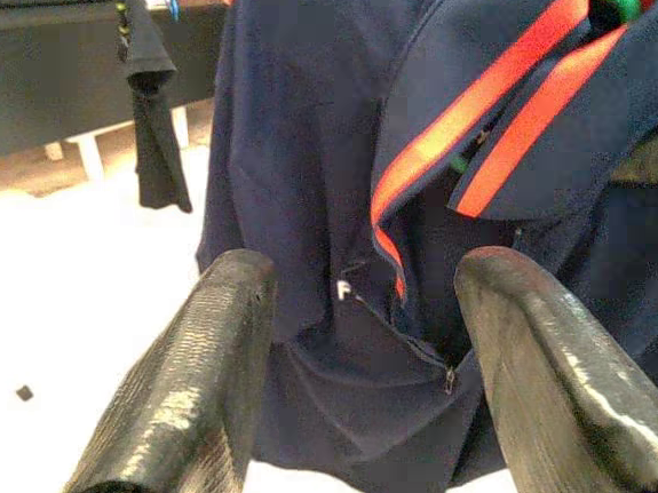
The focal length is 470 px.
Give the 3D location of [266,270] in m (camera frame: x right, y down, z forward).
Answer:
(-0.012, 0.004, 0.087)

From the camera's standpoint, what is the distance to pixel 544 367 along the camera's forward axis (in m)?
0.064

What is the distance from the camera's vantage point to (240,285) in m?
0.078

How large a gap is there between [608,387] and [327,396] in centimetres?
34.5

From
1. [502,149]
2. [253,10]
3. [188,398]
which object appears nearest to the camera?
[188,398]

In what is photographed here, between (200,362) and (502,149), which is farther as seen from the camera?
(502,149)

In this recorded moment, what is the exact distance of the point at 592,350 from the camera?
0.061 m

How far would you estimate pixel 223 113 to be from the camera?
0.317m

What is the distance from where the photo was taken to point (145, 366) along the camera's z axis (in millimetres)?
61

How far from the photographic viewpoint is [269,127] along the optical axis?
29.3 centimetres

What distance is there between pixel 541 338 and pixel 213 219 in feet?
1.063

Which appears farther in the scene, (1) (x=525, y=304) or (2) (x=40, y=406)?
(2) (x=40, y=406)

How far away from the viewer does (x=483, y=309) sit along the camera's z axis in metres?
0.088

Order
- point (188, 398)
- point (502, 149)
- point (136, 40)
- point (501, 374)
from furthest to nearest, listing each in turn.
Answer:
point (136, 40) > point (502, 149) > point (501, 374) > point (188, 398)

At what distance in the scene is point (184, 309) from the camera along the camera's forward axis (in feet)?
0.232

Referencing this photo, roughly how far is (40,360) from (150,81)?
0.613 meters

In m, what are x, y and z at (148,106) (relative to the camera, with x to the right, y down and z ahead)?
(-0.379, -0.293, 0.964)

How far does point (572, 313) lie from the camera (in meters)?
0.067

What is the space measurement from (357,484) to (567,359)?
44.7 centimetres

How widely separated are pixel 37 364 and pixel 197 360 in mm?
1079

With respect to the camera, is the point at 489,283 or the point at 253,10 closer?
the point at 489,283

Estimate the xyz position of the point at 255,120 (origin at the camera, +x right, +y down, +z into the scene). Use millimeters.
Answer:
(-47, -80, 292)
